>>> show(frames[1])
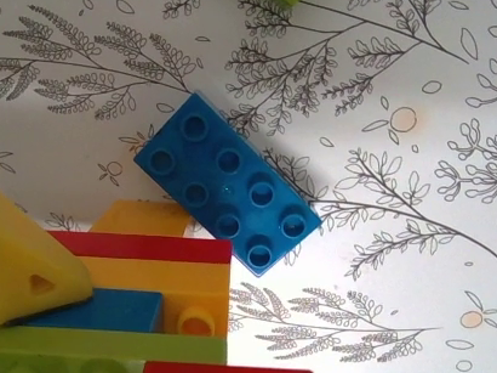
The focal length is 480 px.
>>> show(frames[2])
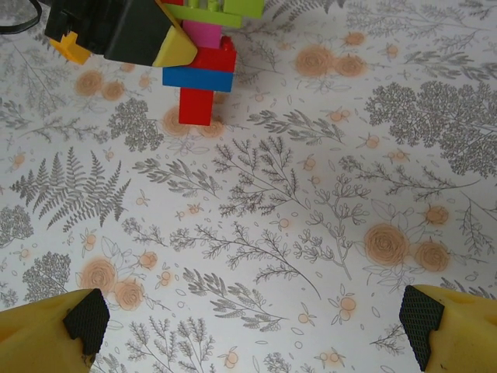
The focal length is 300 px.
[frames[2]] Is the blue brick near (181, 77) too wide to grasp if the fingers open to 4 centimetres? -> No.
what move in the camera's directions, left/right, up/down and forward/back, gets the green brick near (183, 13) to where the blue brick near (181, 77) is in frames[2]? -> Left by 0.8 centimetres / down by 4.0 centimetres / forward by 3.1 centimetres.
